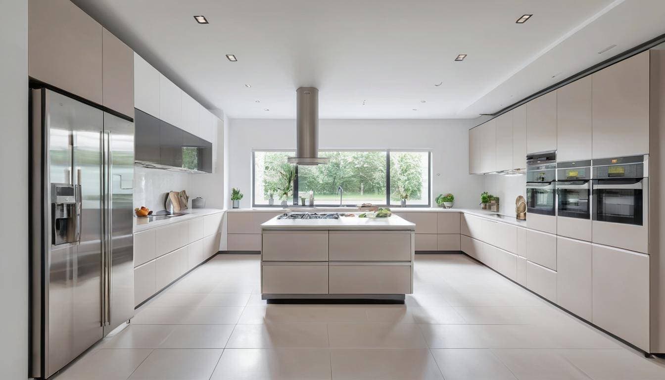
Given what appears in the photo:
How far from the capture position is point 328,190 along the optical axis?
6.57m

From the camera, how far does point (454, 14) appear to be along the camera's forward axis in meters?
2.55

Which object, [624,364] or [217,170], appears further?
[217,170]

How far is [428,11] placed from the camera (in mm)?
2520

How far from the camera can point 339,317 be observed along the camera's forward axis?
295 centimetres

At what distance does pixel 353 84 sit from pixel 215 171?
3088 mm

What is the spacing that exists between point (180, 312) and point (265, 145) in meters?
3.94

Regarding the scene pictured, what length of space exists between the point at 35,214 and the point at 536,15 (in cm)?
377

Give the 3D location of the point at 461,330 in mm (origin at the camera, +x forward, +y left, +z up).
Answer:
(2682, -1096, -1193)

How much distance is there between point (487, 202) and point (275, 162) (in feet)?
13.7

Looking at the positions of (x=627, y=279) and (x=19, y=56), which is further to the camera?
(x=627, y=279)

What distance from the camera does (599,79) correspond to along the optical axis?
268cm

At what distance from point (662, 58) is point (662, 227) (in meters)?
1.19

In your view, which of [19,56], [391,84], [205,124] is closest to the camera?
[19,56]

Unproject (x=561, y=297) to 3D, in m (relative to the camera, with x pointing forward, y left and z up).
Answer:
(3.11, -2.25, -1.05)

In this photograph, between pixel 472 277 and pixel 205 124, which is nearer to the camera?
pixel 472 277

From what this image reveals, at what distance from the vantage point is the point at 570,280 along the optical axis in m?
2.98

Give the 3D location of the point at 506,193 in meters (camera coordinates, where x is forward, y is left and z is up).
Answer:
(5.45, -2.99, -0.06)

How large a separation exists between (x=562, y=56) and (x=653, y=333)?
2540mm

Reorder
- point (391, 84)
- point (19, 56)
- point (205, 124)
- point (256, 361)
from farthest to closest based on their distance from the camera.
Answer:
point (205, 124)
point (391, 84)
point (256, 361)
point (19, 56)

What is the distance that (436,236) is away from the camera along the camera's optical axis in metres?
5.85

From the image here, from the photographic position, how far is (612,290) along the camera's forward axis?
8.29 feet

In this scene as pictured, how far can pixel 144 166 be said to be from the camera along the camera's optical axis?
3658mm
